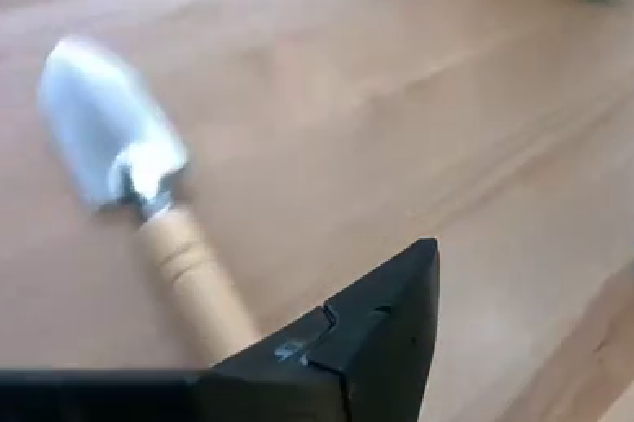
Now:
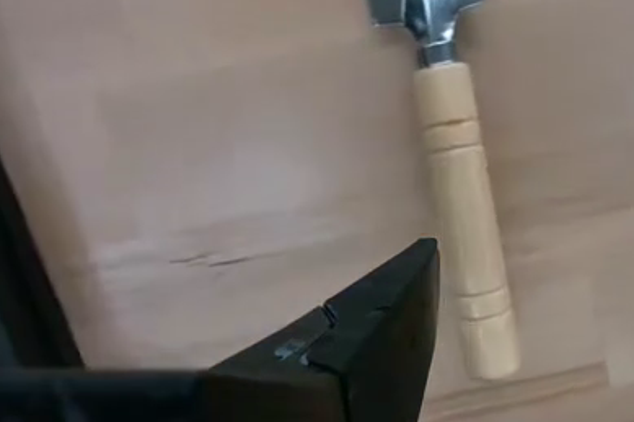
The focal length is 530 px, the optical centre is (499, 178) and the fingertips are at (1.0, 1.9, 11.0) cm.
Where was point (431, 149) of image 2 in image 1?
[170, 278]
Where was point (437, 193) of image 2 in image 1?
[187, 315]
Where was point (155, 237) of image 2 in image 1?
out of view
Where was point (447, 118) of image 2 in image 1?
[177, 247]
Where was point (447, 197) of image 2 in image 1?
[196, 309]
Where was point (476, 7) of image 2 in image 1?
[183, 172]
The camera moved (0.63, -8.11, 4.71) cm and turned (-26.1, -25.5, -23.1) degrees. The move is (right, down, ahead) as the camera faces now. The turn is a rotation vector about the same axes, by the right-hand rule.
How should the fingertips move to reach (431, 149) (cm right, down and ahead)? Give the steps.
In image 1: (170, 278)
Lens distortion: small
Without the rotation = (170, 278) rotated by (26.1, 25.5, 23.1) degrees = (464, -44)
Shift in y = -44 − 149 = -193 px
Pixels from centre = -44 − 178 = -222 px
Depth = (focal length × move down − pixels from centre × move ahead) / shift = (530 × (-8.11) − (-222) × 4.71) / (-193) = (-4298.3 − (-1045.62)) / (-193) = -3252.68 / (-193) = 16.9 cm
Right of the camera = (x − centre x) × depth / focal length = (431 − 499) × 16.9 / 530 = -2.2 cm
Down from the camera = (y − centre y) × depth / focal length = (149 − 178) × 16.9 / 530 = -0.9 cm
Offset = (right, down, depth) − fingertips = (-2.2, -0.9, 16.9) − (1.0, 1.9, 11.0) = (-3.2, -2.8, 5.9) cm
If I closed now, would that point be between the fingertips? no
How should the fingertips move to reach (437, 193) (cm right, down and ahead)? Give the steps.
In image 1: (187, 315)
Lens distortion: small
Without the rotation = (187, 315) rotated by (26.1, 25.5, 23.1) degrees = (468, -5)
Shift in y = -5 − 193 = -198 px
Pixels from centre = -5 − 178 = -183 px
Depth = (focal length × move down − pixels from centre × move ahead) / shift = (530 × (-8.11) − (-183) × 4.71) / (-198) = (-4298.3 − (-861.93)) / (-198) = -3436.37 / (-198) = 17.4 cm
Right of the camera = (x − centre x) × depth / focal length = (437 − 499) × 17.4 / 530 = -2.0 cm
Down from the camera = (y − centre y) × depth / focal length = (193 − 178) × 17.4 / 530 = 0.5 cm
Offset = (right, down, depth) − fingertips = (-2.0, 0.5, 17.4) − (1.0, 1.9, 11.0) = (-3.0, -1.4, 6.4) cm
If I closed now, would that point be between the fingertips? no
